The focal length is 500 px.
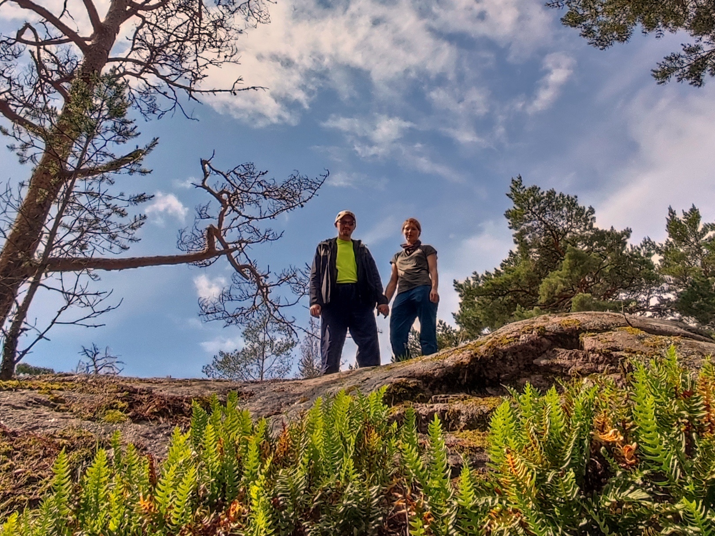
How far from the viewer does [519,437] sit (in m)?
1.26

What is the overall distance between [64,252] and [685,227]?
52.6 feet

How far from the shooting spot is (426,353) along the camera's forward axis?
5.25 metres

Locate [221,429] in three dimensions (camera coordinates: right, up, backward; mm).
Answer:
(-425, -507, -1589)

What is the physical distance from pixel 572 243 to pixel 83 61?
10.9m

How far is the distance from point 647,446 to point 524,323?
2.53 metres

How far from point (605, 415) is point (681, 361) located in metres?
1.33

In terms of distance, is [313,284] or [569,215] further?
[569,215]

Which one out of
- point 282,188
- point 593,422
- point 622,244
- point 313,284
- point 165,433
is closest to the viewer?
point 593,422

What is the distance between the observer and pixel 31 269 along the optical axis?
18.2 ft

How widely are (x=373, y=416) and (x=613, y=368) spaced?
1566 millimetres

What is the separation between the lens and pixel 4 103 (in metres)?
6.69

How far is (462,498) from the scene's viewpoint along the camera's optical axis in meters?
1.07

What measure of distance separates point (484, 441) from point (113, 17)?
29.0 feet

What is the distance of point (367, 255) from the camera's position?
5.72 metres

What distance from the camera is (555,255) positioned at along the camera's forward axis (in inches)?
499

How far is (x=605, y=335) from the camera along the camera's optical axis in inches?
119

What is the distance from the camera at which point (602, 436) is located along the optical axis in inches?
48.3

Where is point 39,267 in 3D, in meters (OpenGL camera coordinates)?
(-2.35, 0.00, -3.80)

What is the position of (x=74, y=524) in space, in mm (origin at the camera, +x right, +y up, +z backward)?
(-729, -662, -1321)

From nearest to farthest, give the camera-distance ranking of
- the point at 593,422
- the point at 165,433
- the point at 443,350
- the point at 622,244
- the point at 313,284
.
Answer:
1. the point at 593,422
2. the point at 165,433
3. the point at 443,350
4. the point at 313,284
5. the point at 622,244

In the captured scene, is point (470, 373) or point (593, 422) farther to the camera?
point (470, 373)

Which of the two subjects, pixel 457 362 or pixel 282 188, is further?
pixel 282 188
